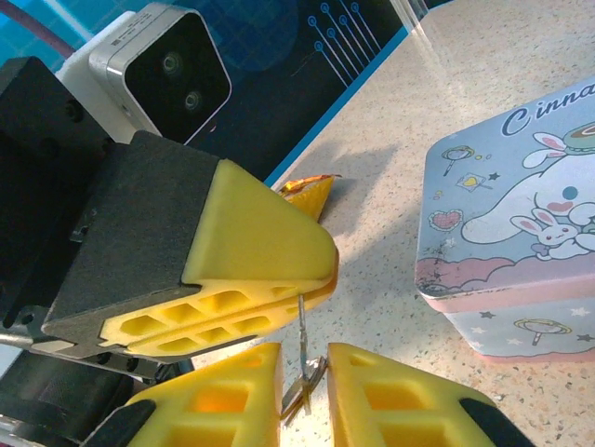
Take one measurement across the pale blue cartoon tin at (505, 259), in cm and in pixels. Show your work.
Real span: about 14.3 cm
Opposite edges: (505, 114), (505, 358)
Span in pixels = 358 - 114 = 244 px
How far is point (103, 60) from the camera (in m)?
0.127
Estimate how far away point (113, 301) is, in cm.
8.1
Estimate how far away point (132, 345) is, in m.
0.102
